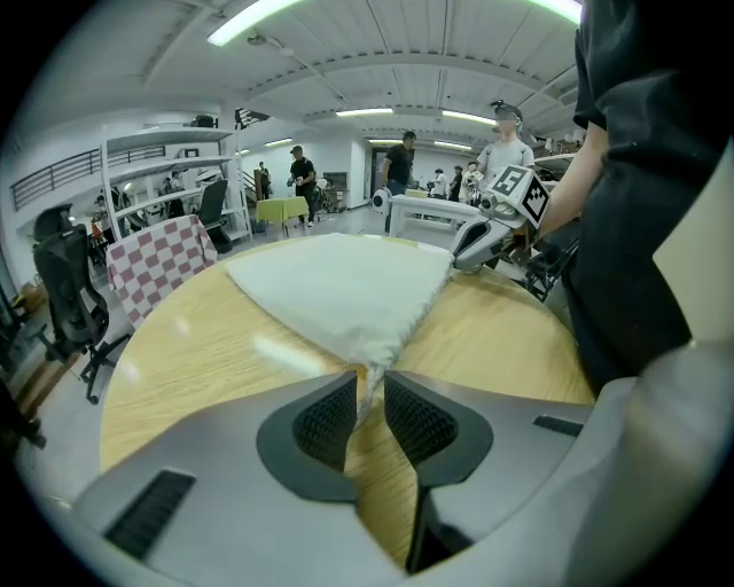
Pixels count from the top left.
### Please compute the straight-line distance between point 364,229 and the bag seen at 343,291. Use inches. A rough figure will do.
135 inches

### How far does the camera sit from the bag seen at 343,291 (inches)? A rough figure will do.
8 inches

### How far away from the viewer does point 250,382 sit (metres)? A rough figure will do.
0.10 metres

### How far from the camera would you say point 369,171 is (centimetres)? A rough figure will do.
547 centimetres

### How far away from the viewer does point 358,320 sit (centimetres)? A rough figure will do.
16 centimetres

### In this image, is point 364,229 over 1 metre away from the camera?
Yes

